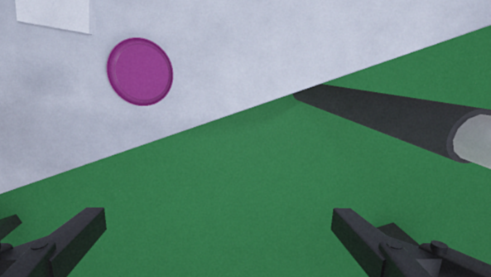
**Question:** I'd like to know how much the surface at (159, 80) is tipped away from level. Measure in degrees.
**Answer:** 0°

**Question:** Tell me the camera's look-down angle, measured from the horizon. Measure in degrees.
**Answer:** 73°

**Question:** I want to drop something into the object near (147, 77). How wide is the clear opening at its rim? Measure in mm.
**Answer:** 88 mm

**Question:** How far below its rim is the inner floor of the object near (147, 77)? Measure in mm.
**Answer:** 11 mm

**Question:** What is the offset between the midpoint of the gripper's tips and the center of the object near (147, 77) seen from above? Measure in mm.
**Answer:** 116 mm

